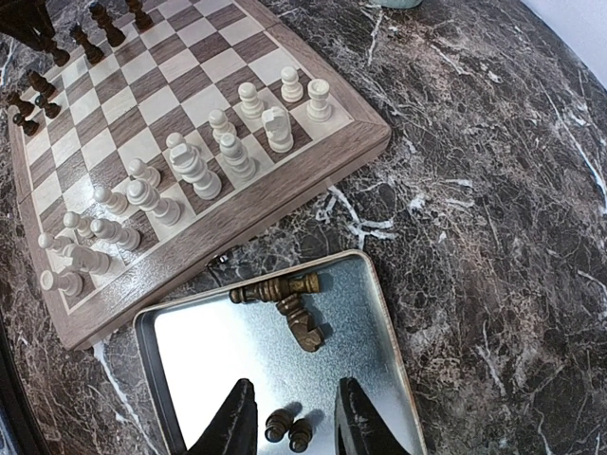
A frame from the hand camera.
Input: How far is point x=282, y=317 from me, looking through this camera (millimeters)?
Output: 208 millimetres.
Input: Would point x=122, y=172 be more than 100 millimetres from the camera in this shot?
Output: Yes.
Input: Which of these two is further from the camera: point x=210, y=418, point x=517, y=132?
Output: Point x=517, y=132.
Input: Does point x=345, y=124 fall at a range of less than 500 millimetres from the camera?
Output: Yes.
Input: please estimate depth for point x=433, y=234
I need it in millimeters.
Output: 216 millimetres.
Input: Camera-to-point x=299, y=290 range (millimeters)?
Output: 201 millimetres.
